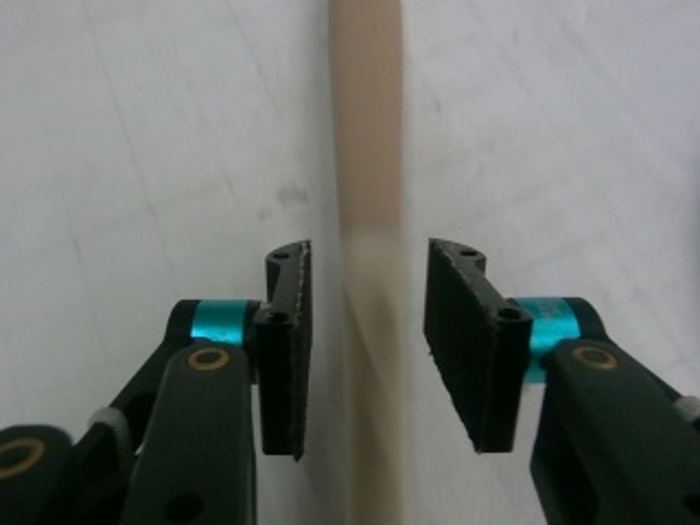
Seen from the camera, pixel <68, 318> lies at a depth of 128 millimeters.
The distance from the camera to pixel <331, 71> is 158 millimeters.
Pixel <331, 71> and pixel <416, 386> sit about 104 millimeters from each other.
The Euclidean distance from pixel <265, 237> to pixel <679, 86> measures 144 millimeters.
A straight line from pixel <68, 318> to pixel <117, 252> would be 22 millimeters long.
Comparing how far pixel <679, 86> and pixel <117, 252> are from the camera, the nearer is pixel <117, 252>.
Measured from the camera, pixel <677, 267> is 141 millimeters away.
